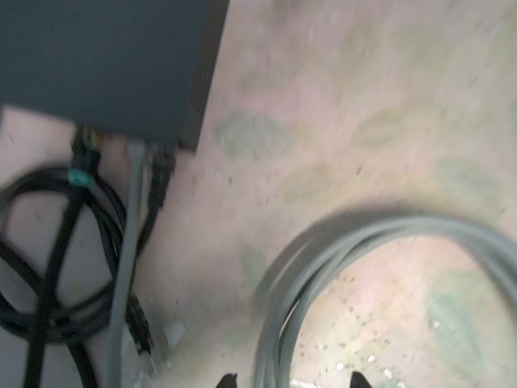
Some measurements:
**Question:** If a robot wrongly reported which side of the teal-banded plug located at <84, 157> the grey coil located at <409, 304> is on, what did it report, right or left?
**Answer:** left

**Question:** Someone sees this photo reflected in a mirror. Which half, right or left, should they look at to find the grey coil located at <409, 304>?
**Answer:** left

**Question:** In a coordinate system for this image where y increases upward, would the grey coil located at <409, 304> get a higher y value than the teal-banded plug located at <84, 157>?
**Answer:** no

